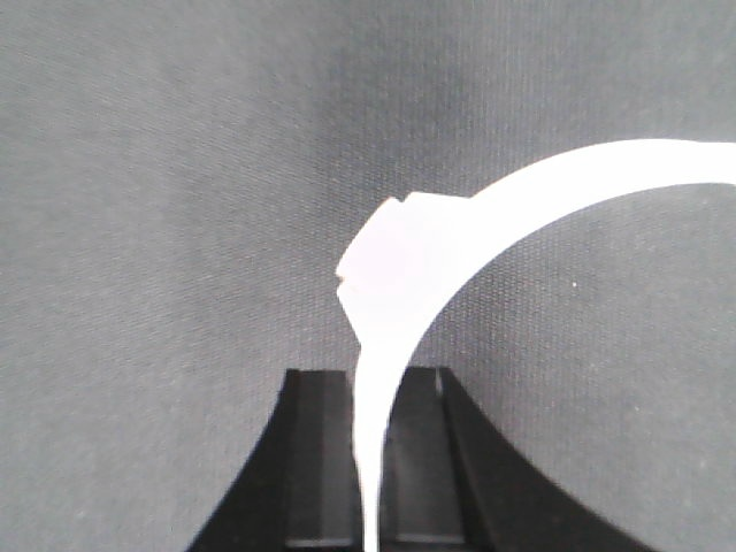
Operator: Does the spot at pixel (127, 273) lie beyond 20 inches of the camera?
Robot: No
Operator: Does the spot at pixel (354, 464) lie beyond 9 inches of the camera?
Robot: No
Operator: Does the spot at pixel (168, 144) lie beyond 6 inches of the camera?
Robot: Yes
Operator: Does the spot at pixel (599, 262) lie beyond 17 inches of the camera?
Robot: No
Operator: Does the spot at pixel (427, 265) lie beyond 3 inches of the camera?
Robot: Yes
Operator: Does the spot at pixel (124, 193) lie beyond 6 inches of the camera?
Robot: Yes
